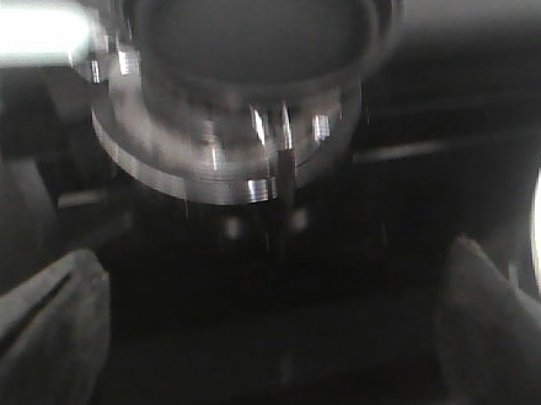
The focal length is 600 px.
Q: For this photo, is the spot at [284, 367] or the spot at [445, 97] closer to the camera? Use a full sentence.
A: Between the spot at [445, 97] and the spot at [284, 367], the nearer to the camera turns out to be the spot at [284, 367].
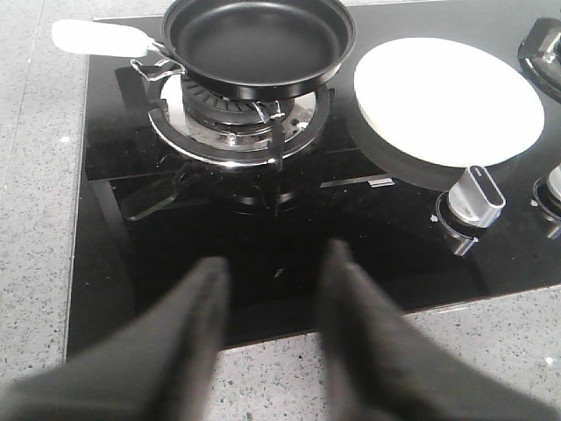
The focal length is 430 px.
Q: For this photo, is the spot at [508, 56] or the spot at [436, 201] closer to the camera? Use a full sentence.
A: Between the spot at [436, 201] and the spot at [508, 56], the nearer to the camera turns out to be the spot at [436, 201].
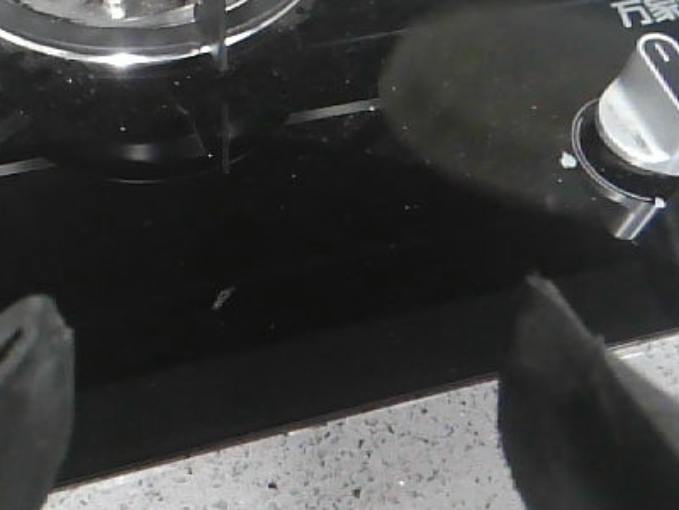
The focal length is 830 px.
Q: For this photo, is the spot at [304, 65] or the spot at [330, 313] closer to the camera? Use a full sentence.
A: Between the spot at [330, 313] and the spot at [304, 65], the nearer to the camera turns out to be the spot at [330, 313].
